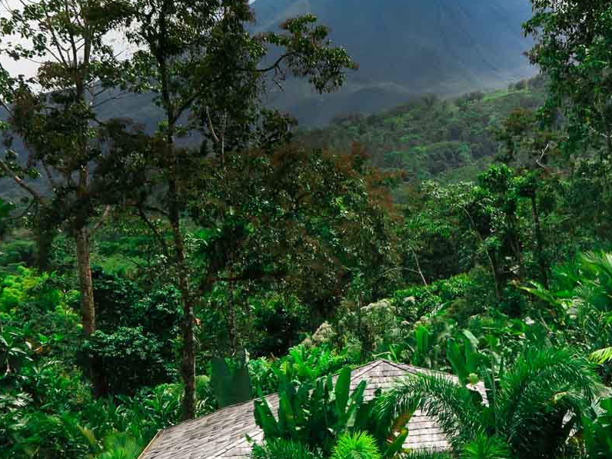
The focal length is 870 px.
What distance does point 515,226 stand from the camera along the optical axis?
31.4 meters

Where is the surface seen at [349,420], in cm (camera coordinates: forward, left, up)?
(1006, -52, -222)

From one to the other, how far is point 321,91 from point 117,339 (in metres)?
10.3

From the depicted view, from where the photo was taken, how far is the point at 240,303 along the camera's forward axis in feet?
73.8

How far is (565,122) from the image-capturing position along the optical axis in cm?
2812

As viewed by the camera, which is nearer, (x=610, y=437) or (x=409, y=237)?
(x=610, y=437)

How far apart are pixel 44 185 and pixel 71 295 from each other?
34.3 ft

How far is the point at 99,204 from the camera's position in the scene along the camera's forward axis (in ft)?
64.9

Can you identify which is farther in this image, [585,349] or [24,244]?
[24,244]

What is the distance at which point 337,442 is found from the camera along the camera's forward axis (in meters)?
9.45

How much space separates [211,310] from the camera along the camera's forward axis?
23.5 meters

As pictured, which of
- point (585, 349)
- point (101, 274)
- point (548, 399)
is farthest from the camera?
point (101, 274)

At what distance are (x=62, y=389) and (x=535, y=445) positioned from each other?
1549 centimetres

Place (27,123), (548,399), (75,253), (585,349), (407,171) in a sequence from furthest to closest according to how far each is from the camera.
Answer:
(407,171) > (75,253) > (27,123) > (585,349) > (548,399)

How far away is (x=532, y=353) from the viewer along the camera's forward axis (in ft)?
32.7

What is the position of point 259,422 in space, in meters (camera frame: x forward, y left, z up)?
(9.84, 0.49, -2.16)

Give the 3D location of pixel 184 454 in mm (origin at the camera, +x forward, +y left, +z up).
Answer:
(12643, 1673, -3188)

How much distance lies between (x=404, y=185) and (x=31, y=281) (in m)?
30.5

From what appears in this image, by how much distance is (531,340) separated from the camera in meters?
15.3

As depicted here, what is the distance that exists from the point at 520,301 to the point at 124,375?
1260cm

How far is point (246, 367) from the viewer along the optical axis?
630 inches

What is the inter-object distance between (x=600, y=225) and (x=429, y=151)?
135 ft

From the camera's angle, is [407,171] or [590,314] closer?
[590,314]
